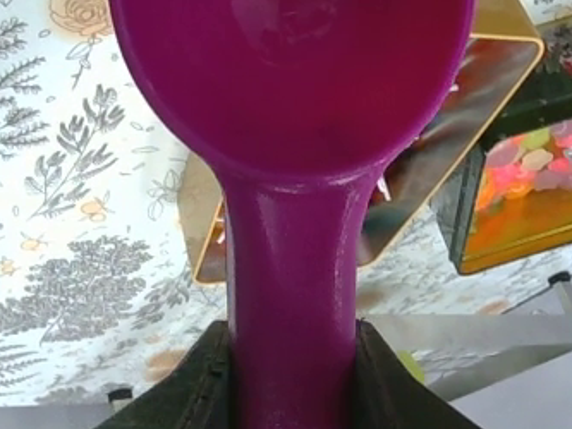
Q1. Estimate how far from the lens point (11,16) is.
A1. Its depth is about 25.2 cm.

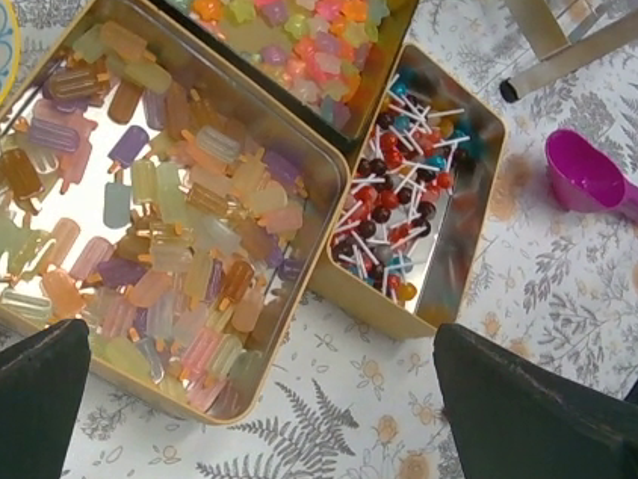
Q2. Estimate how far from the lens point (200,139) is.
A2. Its depth is about 36.6 cm.

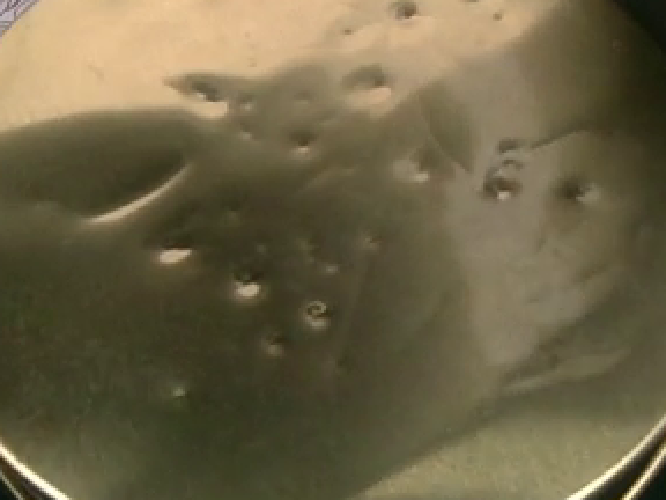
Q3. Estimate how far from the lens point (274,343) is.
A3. Its depth is about 8.0 cm.

